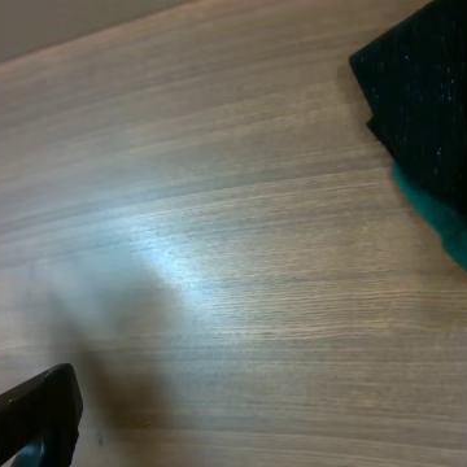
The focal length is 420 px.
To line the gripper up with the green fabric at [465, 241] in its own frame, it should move 14 centimetres right and 8 centimetres down.
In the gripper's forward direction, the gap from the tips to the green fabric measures 24 centimetres.
